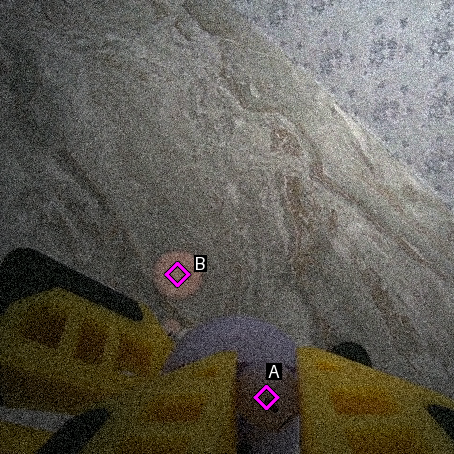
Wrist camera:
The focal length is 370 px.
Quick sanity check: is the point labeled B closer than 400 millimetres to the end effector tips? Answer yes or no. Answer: yes
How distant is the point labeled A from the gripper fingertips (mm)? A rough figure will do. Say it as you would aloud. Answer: ten millimetres
